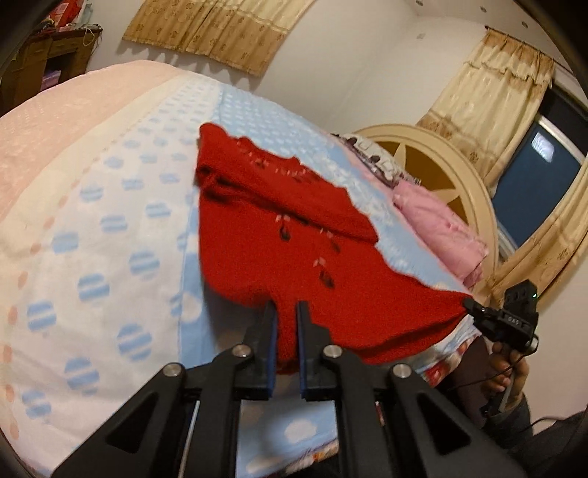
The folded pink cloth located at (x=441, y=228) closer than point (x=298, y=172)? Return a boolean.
False

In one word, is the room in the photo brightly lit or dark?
Bright

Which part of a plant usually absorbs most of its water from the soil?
The roots usually absorb most of a plant's water from the soil.

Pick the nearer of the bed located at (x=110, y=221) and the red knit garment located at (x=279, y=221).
bed

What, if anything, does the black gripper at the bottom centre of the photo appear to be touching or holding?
It appears to be gripping the near edge of a red garment.

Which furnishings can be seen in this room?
A bed with a headboard, a pillow, curtains and a wooden piece of furniture can be seen.

